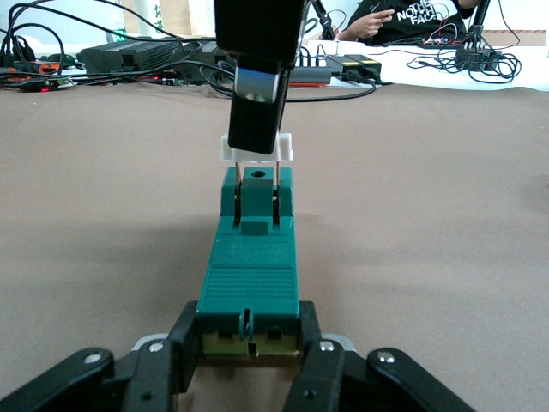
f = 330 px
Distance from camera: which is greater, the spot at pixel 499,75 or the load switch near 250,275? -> spot at pixel 499,75
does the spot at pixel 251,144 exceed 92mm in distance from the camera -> yes
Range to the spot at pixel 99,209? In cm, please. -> 25.6
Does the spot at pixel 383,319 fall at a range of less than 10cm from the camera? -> no
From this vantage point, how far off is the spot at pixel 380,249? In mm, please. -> 214
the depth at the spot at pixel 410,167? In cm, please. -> 31.5
